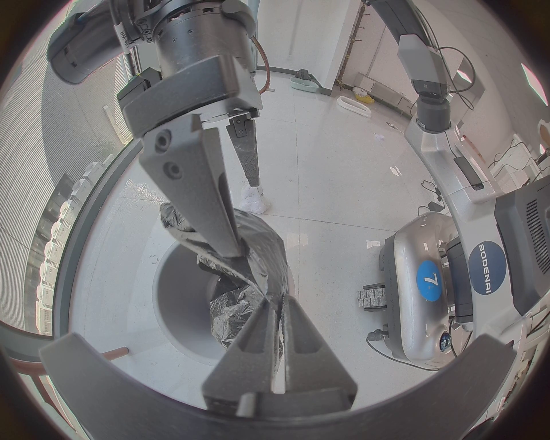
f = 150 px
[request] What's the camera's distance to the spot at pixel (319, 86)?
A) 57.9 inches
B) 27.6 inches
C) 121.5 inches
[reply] A
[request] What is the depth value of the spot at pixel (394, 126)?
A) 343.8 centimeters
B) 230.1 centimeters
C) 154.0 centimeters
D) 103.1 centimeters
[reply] C
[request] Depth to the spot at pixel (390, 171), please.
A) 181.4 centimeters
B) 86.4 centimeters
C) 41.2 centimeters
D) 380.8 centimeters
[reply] B
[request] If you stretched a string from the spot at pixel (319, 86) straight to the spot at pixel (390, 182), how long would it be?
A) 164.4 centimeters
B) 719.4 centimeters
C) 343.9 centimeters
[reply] A
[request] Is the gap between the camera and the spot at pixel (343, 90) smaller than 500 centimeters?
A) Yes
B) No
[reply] A
